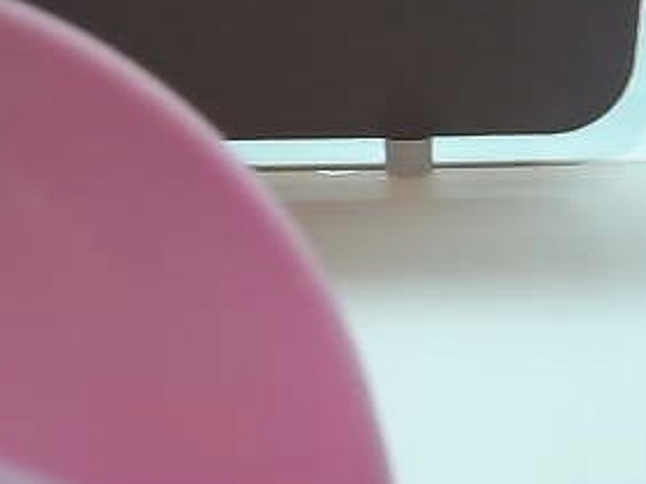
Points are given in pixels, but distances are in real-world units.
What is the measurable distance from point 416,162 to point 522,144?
6.0 centimetres

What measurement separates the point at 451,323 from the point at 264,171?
6.15 inches

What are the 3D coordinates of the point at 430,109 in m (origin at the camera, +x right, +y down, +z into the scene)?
(0.050, -0.061, 0.491)

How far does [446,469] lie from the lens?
34.5cm

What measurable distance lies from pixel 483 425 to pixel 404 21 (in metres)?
0.19

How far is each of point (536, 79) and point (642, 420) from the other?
0.18 meters

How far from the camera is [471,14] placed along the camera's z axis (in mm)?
464

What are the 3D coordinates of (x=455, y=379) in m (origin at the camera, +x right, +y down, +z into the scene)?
(0.049, 0.051, 0.385)

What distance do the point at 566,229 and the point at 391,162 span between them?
3.77 inches

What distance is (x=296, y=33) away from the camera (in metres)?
0.48

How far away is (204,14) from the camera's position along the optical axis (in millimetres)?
474

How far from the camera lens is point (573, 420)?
361 mm

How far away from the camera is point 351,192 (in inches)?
20.00

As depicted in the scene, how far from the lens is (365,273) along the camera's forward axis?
1.475 feet

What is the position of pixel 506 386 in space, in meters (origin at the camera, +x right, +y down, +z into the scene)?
(0.067, 0.053, 0.379)

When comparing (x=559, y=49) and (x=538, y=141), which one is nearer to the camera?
(x=559, y=49)

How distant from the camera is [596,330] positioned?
1.322 ft

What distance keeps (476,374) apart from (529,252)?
0.09 meters

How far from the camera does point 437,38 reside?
471mm
